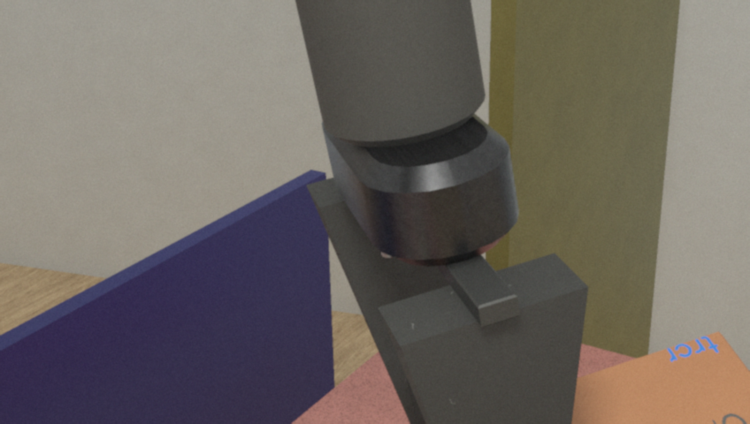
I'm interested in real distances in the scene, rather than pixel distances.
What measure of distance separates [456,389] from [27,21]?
110.00 inches

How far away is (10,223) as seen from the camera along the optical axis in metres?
3.121

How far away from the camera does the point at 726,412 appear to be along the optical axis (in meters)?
0.325

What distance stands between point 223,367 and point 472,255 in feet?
2.790

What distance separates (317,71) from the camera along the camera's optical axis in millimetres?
270

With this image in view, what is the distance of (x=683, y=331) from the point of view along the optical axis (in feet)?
8.422

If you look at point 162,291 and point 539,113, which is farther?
point 539,113

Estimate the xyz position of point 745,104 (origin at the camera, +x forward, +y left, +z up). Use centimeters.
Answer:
(232.0, -80.1, 23.3)

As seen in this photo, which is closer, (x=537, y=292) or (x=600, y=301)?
(x=537, y=292)

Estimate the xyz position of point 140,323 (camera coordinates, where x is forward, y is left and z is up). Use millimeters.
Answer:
(964, 211, -101)

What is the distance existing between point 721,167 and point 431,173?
2.266m

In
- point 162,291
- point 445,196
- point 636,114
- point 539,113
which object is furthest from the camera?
point 636,114

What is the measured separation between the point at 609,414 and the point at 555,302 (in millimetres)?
88

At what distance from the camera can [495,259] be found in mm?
1411

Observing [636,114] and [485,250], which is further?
[636,114]

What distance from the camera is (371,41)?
25.5 centimetres

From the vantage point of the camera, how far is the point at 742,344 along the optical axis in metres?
2.530

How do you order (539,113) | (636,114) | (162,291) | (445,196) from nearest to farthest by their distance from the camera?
(445,196), (162,291), (539,113), (636,114)

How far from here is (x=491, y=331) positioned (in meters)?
0.255

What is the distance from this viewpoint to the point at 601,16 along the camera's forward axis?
1519 mm

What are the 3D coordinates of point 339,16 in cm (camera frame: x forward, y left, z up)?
(25.5, 0.9, 4.7)
